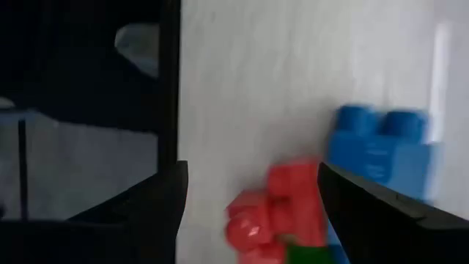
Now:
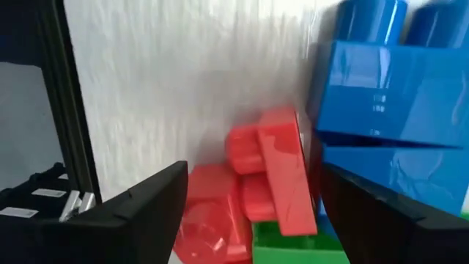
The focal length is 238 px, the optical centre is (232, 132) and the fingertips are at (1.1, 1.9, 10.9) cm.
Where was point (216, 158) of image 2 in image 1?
[258, 186]
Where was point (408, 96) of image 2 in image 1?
[388, 162]
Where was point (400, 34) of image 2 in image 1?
[376, 128]
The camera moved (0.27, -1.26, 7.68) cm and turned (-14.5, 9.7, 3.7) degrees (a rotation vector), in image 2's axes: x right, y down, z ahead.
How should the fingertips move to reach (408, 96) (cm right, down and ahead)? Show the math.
Same point in image 1: (388, 162)
Lens distortion: small
Corrected for the turn = (388, 162) rotated by (14.5, -9.7, -3.7) degrees = (336, 93)
Parallax in x = 336 - 408 = -72 px
Pixels from centre = 336 - 232 = 104 px
Depth = (focal length · move right - pixels from centre · move ahead) / parallax = (238 · 0.27 - 104 · 7.68) / (-72) = (64.26 - 798.72) / (-72) = -734.46 / (-72) = 10.2 cm
Right of the camera = (x - centre x) · depth / focal length = (408 - 232) · 10.2 / 238 = 7.5 cm
Down from the camera = (y - centre y) · depth / focal length = (96 - 132) · 10.2 / 238 = -1.5 cm
Offset = (right, down, depth) - fingertips = (7.5, -1.5, 10.2) - (1.1, 1.9, 10.9) = (6.4, -3.4, -0.7) cm
Between the fingers? no
